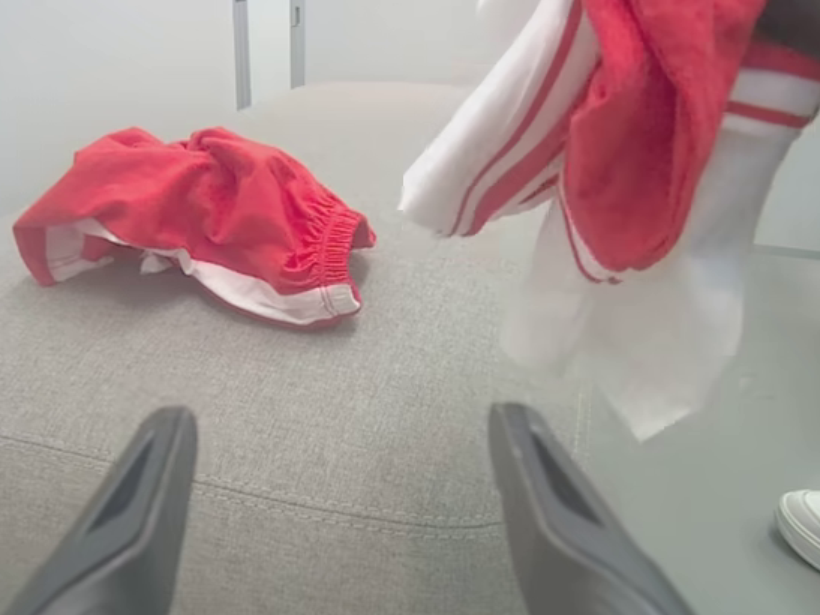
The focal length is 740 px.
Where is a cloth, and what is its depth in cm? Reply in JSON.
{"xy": [212, 204], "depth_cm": 41.4}
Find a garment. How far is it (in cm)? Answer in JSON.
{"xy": [631, 119], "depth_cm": 17.0}
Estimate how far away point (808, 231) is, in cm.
120.1
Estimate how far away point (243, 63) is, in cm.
129.3
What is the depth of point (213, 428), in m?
0.354
